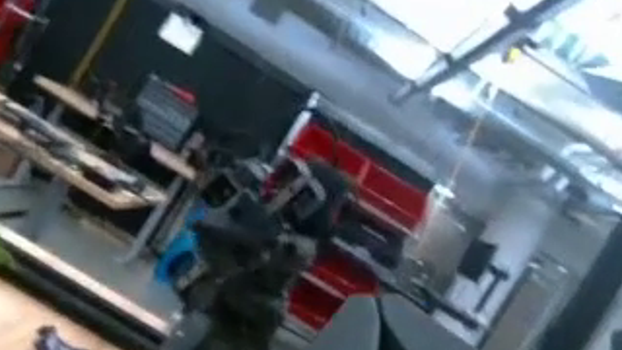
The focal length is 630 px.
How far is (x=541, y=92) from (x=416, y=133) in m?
0.941

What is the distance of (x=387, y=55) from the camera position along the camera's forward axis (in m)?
4.612

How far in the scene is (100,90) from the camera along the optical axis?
4.698m

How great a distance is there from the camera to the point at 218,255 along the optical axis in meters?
0.597

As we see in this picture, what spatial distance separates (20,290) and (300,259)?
0.329 m

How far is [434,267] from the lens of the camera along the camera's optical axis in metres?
4.433

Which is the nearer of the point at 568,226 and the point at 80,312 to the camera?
the point at 80,312

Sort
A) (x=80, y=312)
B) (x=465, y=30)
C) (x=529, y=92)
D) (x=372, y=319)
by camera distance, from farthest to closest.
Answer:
1. (x=529, y=92)
2. (x=465, y=30)
3. (x=80, y=312)
4. (x=372, y=319)

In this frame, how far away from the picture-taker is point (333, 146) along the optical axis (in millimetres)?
4740

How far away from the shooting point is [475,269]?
13.248 ft

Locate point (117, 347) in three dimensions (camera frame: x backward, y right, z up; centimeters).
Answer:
(-72.8, -22.6, -20.2)

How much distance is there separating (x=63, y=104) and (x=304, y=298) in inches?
85.86

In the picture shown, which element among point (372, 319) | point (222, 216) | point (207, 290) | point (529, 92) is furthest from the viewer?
point (529, 92)

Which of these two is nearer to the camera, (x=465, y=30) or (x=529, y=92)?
(x=465, y=30)

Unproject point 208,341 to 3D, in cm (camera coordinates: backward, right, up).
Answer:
(-75.2, -12.3, -20.2)

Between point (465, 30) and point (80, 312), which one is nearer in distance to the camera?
point (80, 312)

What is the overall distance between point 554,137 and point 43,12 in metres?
3.960

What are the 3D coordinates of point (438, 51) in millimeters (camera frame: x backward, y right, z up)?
(-4601, 921, 884)

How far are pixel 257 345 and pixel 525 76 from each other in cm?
428.9

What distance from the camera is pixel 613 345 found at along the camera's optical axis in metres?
4.983

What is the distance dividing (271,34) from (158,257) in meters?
1.879

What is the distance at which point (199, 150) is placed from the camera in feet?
15.465

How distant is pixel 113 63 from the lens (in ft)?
15.497
